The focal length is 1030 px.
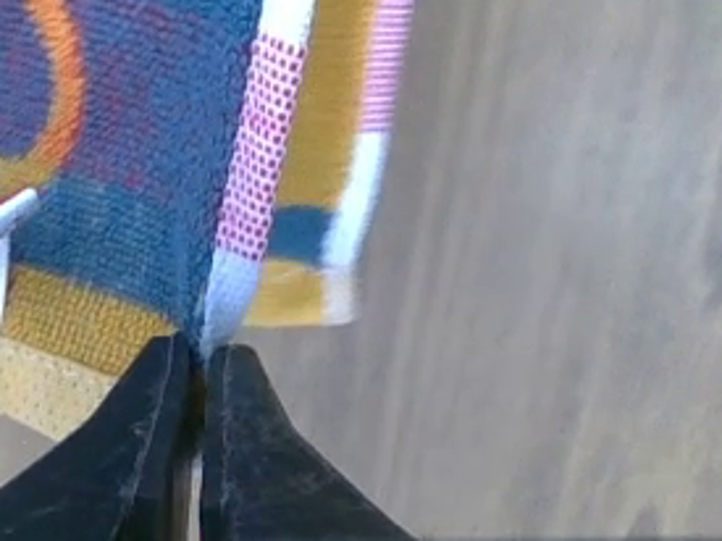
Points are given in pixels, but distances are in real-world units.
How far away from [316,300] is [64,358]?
1.76 inches

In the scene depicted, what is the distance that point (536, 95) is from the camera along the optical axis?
0.604ft

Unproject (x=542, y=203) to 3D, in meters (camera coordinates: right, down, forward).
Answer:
(0.033, -0.012, 0.193)

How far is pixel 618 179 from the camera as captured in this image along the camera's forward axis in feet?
0.627

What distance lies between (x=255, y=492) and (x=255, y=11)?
0.083 metres

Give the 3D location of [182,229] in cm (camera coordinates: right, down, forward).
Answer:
(-2.7, -0.6, 15.3)

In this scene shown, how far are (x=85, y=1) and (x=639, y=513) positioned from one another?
153mm

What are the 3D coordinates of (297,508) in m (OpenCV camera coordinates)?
(-0.005, 0.020, 0.085)

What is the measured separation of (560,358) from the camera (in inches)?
8.17

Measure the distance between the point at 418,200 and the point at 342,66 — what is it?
3.9cm

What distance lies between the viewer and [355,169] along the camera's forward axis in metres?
0.171

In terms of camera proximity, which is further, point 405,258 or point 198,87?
point 405,258

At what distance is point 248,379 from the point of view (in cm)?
12.3

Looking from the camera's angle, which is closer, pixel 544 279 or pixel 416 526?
pixel 544 279

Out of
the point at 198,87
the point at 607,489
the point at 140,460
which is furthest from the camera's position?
the point at 607,489

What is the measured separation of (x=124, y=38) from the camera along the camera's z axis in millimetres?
152

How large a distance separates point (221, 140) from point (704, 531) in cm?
14.1

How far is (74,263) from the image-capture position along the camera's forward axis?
15.8cm

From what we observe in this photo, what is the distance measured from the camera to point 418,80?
183mm

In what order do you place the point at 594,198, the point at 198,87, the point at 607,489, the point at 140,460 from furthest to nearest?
the point at 607,489, the point at 594,198, the point at 198,87, the point at 140,460

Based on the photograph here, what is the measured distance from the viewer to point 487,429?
215 mm

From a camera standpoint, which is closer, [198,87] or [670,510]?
[198,87]
